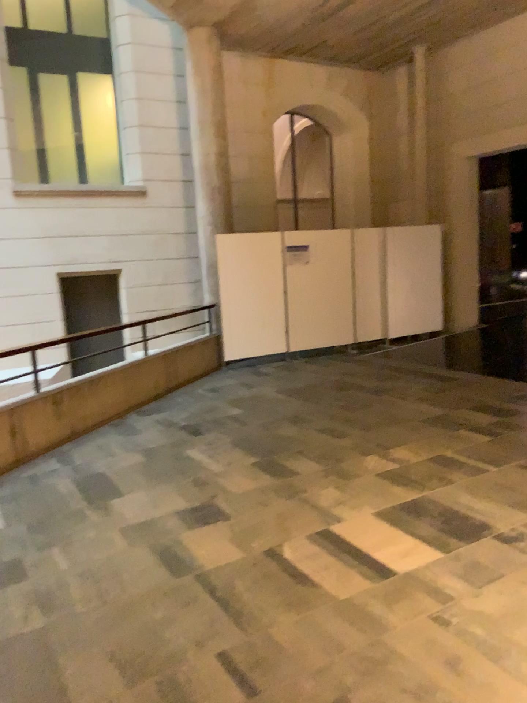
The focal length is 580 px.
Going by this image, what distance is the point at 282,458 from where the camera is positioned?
4.53 meters

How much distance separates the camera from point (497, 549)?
3.02 metres

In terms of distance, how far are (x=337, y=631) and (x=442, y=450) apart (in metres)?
2.31

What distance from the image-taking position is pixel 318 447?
4.72 metres

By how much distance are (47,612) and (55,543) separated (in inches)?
27.5

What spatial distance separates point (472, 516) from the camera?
3385mm

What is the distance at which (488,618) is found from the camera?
8.09 ft

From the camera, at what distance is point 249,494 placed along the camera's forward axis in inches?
153

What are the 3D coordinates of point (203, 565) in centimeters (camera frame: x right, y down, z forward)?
(-32, 112, 301)

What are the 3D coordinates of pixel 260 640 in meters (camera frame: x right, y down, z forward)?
(-0.02, 1.20, 2.40)

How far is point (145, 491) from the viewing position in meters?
4.03

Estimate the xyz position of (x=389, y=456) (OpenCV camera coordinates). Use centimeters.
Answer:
(95, 81, 441)

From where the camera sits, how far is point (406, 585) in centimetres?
274

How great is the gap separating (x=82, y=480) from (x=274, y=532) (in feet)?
5.63

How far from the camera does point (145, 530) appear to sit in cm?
345

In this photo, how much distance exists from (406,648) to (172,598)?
1082mm
